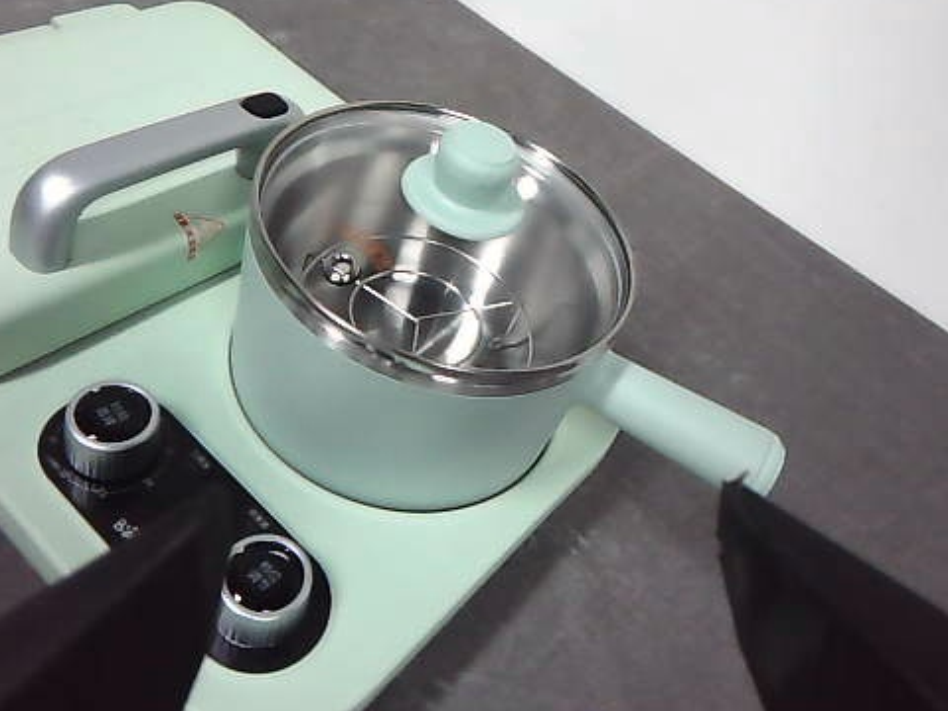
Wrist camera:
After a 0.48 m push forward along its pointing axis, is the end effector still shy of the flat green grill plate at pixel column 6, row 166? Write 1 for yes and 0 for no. 0
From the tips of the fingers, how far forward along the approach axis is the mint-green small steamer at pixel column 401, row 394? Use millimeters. around 175 mm
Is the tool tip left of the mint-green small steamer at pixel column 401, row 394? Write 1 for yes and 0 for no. 0
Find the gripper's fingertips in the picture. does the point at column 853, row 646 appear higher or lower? lower
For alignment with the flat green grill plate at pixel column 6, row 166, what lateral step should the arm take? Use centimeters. left 20.1 cm
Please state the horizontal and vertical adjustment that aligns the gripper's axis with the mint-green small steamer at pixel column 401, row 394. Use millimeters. left 26 mm; down 71 mm
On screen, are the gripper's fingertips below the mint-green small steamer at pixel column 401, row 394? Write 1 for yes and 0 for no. 1
